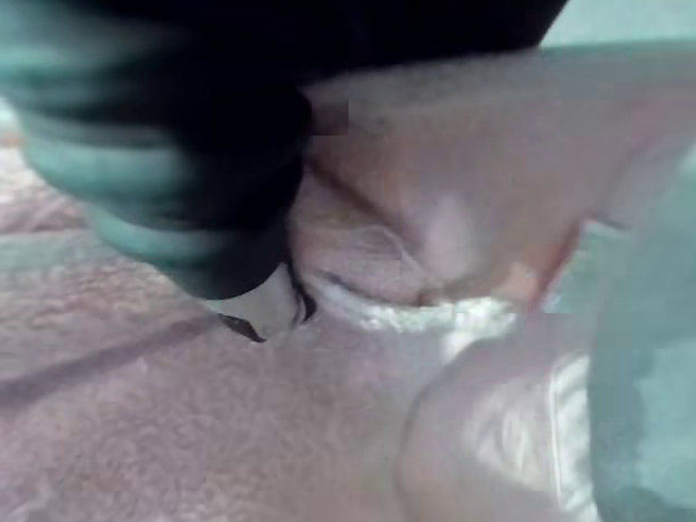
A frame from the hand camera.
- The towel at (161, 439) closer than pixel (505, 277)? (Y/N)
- Y
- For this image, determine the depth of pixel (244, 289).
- It's 7.2 cm away.
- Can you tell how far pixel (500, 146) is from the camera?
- Somewhere near 9.9 cm.
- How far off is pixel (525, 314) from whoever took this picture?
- Approximately 11.8 cm.
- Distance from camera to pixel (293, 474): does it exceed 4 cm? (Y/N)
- Y
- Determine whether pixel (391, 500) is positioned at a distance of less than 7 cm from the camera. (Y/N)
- N
